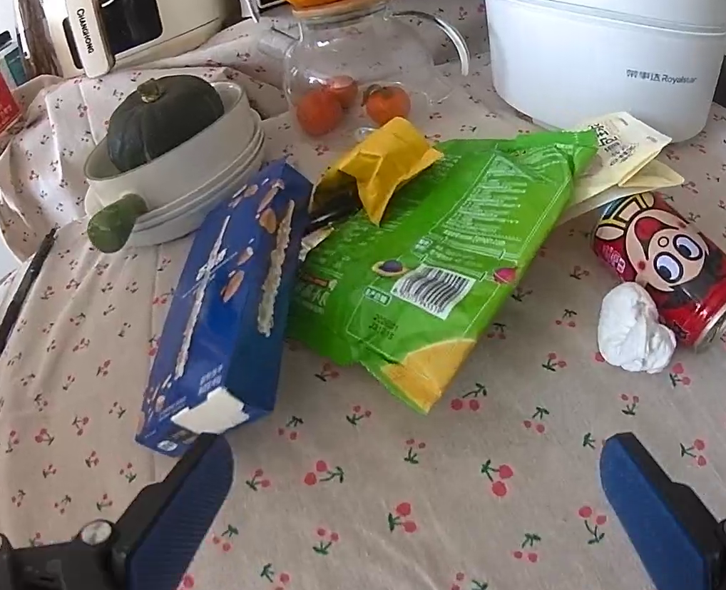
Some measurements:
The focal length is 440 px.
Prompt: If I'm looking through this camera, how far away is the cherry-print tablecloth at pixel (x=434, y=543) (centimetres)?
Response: 15.6

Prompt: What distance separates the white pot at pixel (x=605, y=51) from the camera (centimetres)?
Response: 23.6

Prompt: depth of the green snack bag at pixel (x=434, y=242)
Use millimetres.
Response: 217

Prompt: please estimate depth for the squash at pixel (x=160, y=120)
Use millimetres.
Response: 281

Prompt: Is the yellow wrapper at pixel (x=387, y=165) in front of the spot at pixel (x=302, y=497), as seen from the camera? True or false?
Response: false

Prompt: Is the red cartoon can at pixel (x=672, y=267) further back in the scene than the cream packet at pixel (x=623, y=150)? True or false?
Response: false

